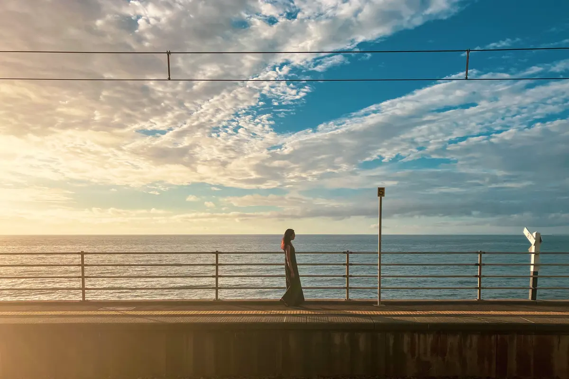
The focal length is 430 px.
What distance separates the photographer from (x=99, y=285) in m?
36.9

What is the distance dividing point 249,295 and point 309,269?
31210 mm

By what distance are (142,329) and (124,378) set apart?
89cm

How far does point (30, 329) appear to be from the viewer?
7.21m

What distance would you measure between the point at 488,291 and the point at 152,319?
33.6 meters

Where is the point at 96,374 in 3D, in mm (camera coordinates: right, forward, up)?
(-3178, 7262, -3122)

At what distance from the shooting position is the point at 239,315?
789cm

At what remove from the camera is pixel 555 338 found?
7.09 meters

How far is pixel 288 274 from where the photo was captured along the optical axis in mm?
9227

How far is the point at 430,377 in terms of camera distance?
7.21 meters

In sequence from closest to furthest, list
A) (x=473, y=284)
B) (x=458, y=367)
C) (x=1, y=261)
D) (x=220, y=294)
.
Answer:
(x=458, y=367)
(x=220, y=294)
(x=473, y=284)
(x=1, y=261)

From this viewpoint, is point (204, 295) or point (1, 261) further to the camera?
point (1, 261)

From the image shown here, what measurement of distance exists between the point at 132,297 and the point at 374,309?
81.2ft

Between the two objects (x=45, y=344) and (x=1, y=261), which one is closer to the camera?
(x=45, y=344)

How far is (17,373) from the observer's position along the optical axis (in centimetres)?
727

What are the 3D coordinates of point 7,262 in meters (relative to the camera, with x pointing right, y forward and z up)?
(-49.14, 76.50, -13.01)

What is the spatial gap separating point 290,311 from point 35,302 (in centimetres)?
571

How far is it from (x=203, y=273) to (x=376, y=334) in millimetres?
48061

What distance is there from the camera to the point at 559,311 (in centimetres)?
848

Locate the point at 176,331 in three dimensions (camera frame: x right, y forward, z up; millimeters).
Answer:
(-1809, 7223, -2389)

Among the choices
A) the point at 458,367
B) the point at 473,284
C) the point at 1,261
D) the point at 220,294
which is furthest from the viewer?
the point at 1,261

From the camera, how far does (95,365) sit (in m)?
7.24

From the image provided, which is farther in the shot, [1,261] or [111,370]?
[1,261]
